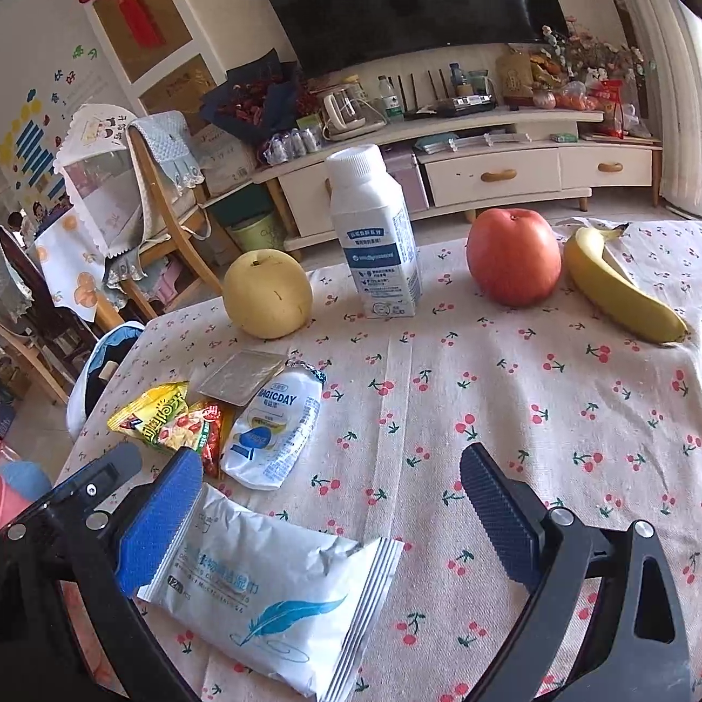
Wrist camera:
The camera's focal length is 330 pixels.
(1) If a loop walks image rows from top to bottom, which of the apple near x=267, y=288 or the white-and-blue wrapper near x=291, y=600 does it hit first?
Solution: the apple
(2) Suppose a laser rangefinder on the camera measures both. Which reflection returns later, the apple or the white-and-blue wrapper?
Solution: the apple
